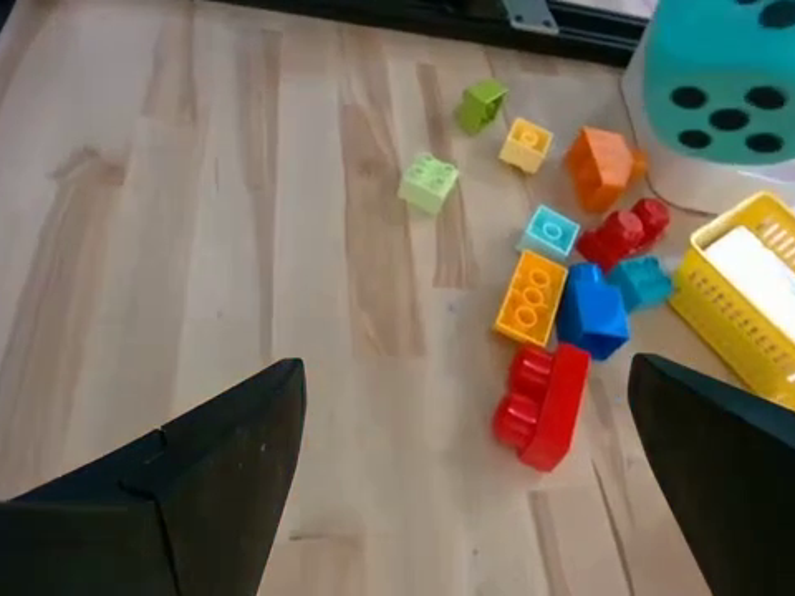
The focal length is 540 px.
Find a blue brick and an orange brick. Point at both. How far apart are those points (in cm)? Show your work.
Blue brick: pixel (593, 312), depth ≈ 32.2 cm
Orange brick: pixel (532, 298), depth ≈ 33.4 cm
Difference across the image ≈ 3.5 cm
Depth difference = 33.4 − 32.2 = 1.2 cm
Distance = √(difference across the image² + depth difference²) = √(3.5² + 1.2²) = 3.7 cm
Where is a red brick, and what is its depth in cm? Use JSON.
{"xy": [544, 403], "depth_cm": 28.8}
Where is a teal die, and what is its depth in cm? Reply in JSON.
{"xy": [747, 75], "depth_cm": 23.1}
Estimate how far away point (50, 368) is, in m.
0.257
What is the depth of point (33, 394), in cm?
24.9
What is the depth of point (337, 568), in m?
0.242
